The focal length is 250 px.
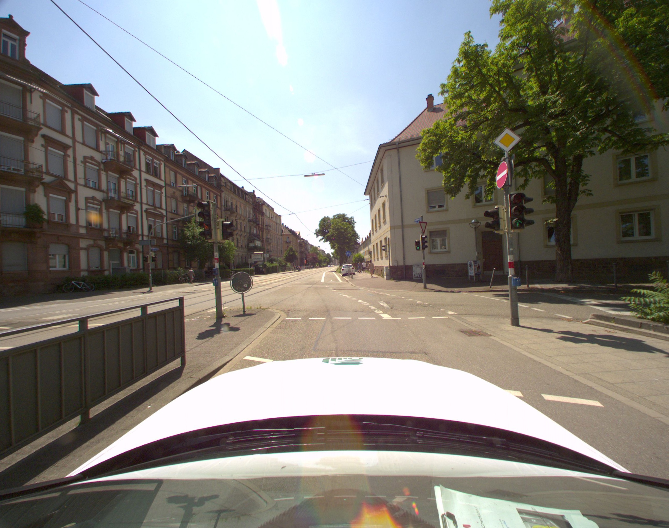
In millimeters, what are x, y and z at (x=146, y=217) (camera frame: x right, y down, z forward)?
(-22062, -5111, 28722)

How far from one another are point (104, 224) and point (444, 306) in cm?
3032

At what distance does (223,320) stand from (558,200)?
49.9 ft

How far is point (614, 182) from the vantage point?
1353 cm

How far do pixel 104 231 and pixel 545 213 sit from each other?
35713mm

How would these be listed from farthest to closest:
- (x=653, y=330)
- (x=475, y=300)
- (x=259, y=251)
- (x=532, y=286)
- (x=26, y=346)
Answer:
(x=259, y=251)
(x=532, y=286)
(x=475, y=300)
(x=26, y=346)
(x=653, y=330)

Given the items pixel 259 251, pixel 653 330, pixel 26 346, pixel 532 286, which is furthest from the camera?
pixel 259 251

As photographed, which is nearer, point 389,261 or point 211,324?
point 211,324

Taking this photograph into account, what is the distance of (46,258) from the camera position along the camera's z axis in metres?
18.7

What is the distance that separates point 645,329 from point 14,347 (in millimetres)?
12454

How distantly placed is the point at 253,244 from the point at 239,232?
5200 millimetres

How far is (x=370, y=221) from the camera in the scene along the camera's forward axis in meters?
31.4

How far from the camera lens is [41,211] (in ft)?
58.4

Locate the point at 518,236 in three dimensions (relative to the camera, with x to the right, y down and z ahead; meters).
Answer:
(11.32, -1.64, 15.82)

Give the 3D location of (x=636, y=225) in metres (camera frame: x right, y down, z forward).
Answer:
(15.72, -1.92, 13.25)

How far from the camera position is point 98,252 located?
910 inches

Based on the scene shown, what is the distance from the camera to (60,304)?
13.0 meters

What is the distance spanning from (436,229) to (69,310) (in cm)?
2037

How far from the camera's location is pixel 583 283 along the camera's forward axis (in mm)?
11553

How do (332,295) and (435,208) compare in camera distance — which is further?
(435,208)

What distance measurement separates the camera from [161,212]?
3107cm

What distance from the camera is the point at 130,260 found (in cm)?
2672

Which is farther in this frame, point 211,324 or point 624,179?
point 624,179
